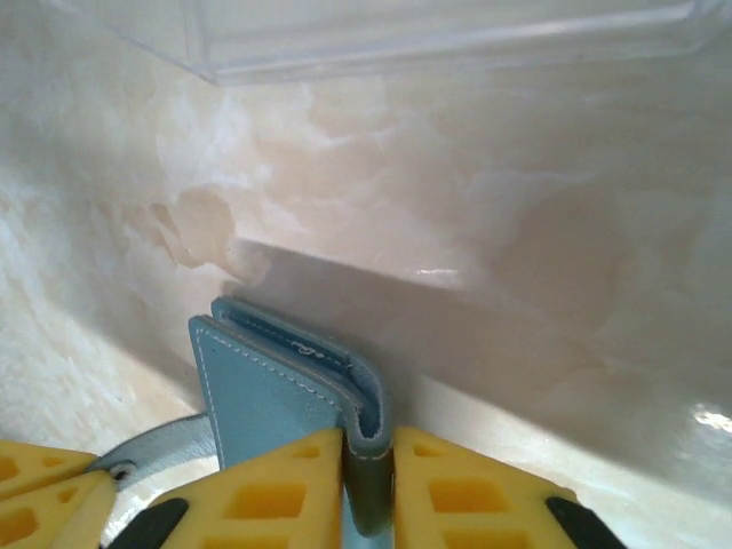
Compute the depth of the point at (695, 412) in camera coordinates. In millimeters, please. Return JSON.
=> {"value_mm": 77}
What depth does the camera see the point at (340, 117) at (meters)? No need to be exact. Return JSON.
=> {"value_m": 0.10}
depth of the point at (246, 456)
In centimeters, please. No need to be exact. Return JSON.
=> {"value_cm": 12}
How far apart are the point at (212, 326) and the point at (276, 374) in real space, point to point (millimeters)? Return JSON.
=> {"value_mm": 26}
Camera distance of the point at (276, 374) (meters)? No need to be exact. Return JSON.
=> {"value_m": 0.10}
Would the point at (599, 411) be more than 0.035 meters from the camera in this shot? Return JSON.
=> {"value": true}
